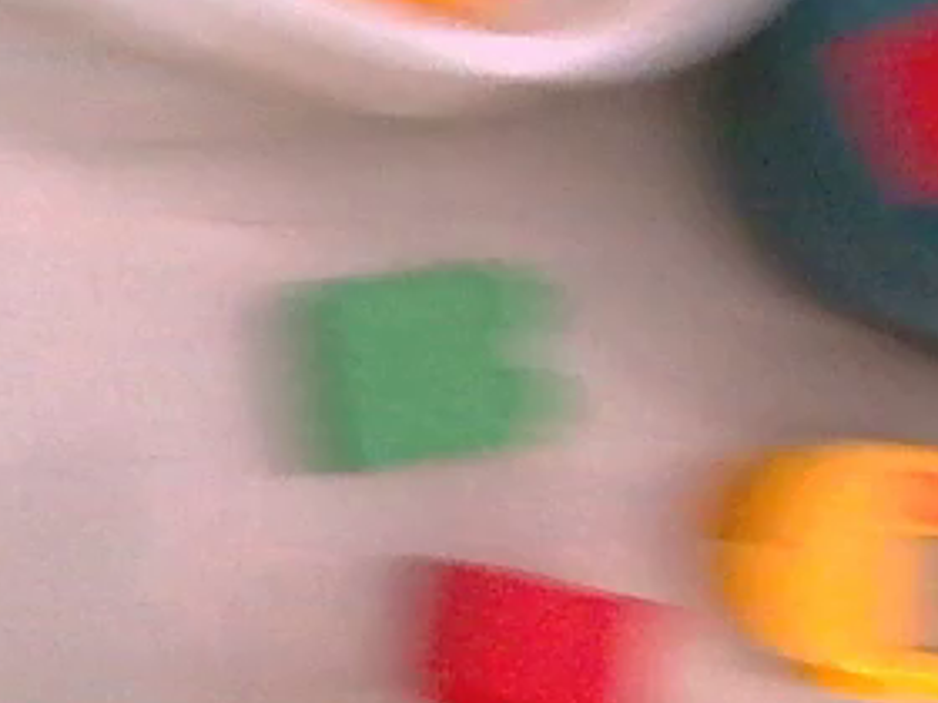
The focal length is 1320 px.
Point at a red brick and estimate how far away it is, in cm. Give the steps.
Position in the image: (537, 651)
Edges: (417, 630), (646, 681)
Size in the image = √((646 − 417)² + (681 − 630)²) = 235 px
Actual size ≈ 3.7 cm
Distance from the camera = focal length × actual size / size in the image = 1320 × 3.7 / 235 = 20.8 cm
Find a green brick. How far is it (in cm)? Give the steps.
Position in the image: (420, 366)
Edges: (414, 268), (440, 460)
Size in the image = √((440 − 414)² + (460 − 268)²) = 194 px
Actual size ≈ 3.2 cm
Distance from the camera = focal length × actual size / size in the image = 1320 × 3.2 / 194 = 21.8 cm
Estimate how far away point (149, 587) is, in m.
0.217
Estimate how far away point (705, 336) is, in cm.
24.7
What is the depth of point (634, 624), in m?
0.203
